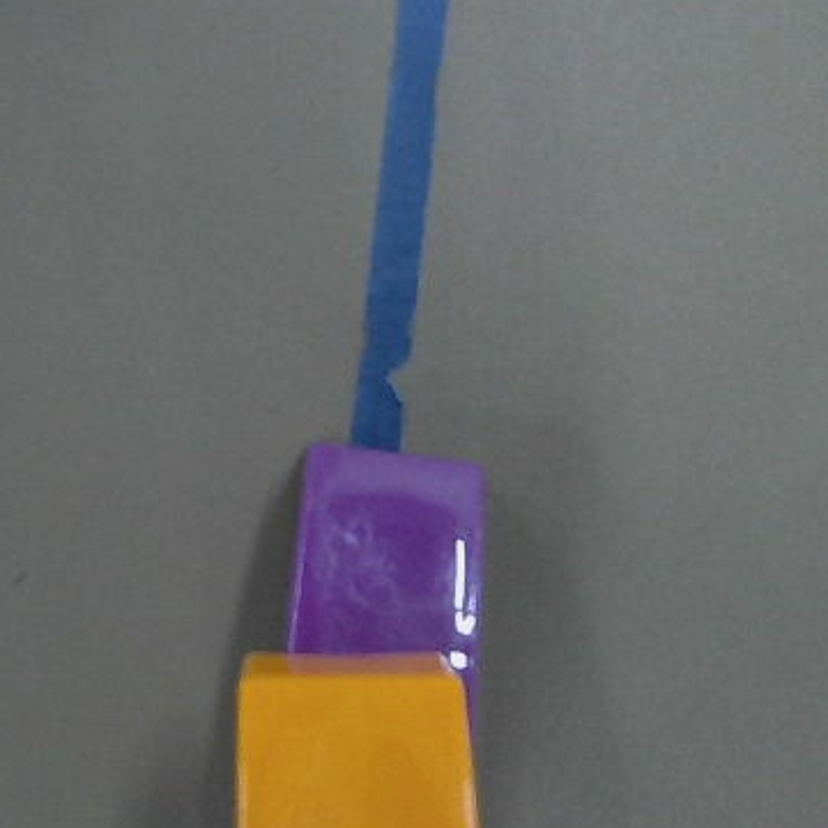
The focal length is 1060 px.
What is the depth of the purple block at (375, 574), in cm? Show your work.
True size ≈ 3.1 cm
Endpoints: (296, 566), (481, 587)
Apparent size = sqrt((481 - 296)^2 + (587 - 566)^2) = 186 px
Depth = focal length * true size / apparent size = 1060 * 3.1 / 186 = 17.7 cm
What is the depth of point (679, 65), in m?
0.208
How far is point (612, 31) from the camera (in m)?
0.209
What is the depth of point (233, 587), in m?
0.203
